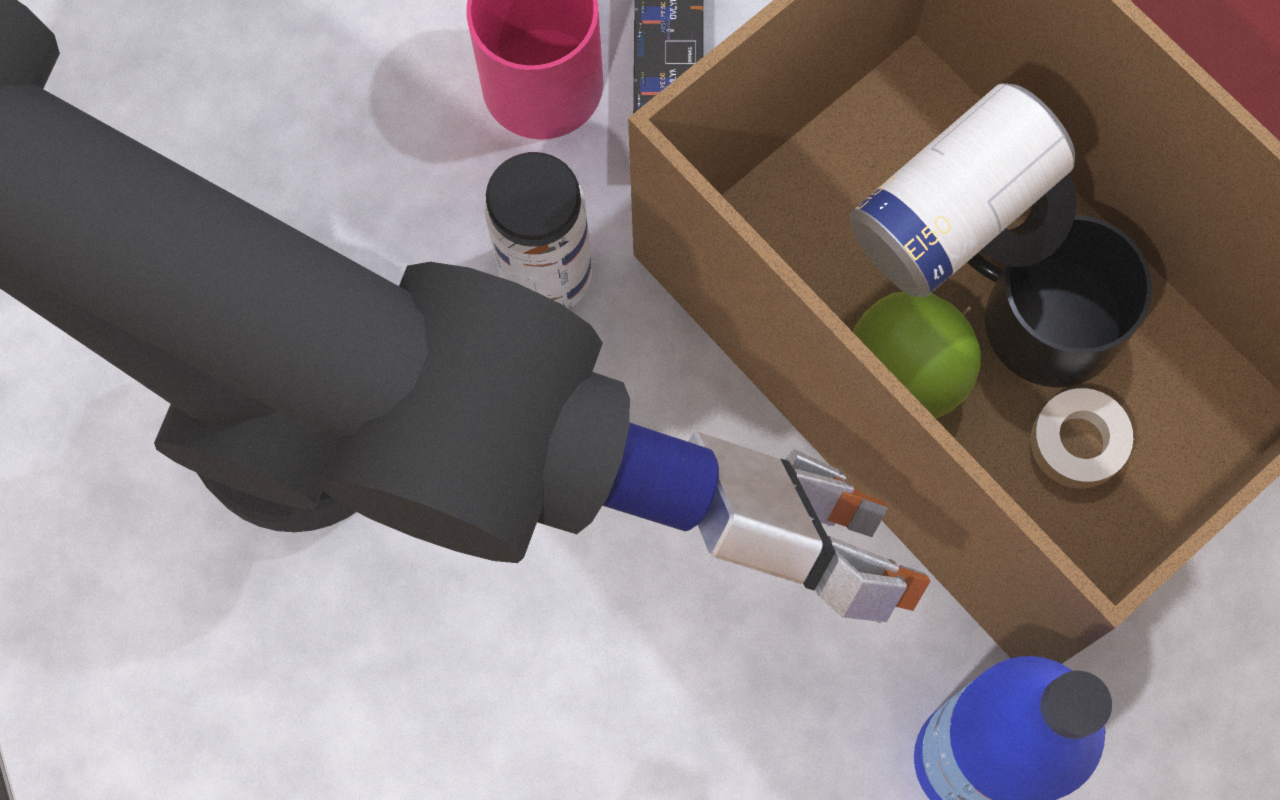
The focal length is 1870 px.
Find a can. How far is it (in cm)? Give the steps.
Location: (963, 189)
Opposite edges: (875, 265), (1051, 112)
Apparent span = √((1051 − 875)² + (265 − 112)²) = 233 px
Physical span ≈ 13.1 cm
Distance from the camera = focal length × physical span / apparent span = 1870 × 13.1 / 233 = 105.1 cm
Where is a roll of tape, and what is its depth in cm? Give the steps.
Location: (1094, 413)
Opposite edges: (1046, 474), (1117, 402)
Apparent span = √((1117 − 1046)² + (474 − 402)²) = 101 px
Physical span ≈ 6.6 cm
Distance from the camera = focal length × physical span / apparent span = 1870 × 6.6 / 101 = 122.2 cm
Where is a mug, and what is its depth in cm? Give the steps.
Location: (1068, 305)
Opposite edges: (987, 334), (1149, 272)
Apparent span = √((1149 − 987)² + (334 − 272)²) = 173 px
Physical span ≈ 10.8 cm
Distance from the camera = focal length × physical span / apparent span = 1870 × 10.8 / 173 = 116.7 cm
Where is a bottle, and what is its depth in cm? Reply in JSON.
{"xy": [1015, 734], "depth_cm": 93.8}
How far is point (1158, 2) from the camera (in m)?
1.30
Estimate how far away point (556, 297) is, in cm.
120.7
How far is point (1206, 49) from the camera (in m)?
1.29
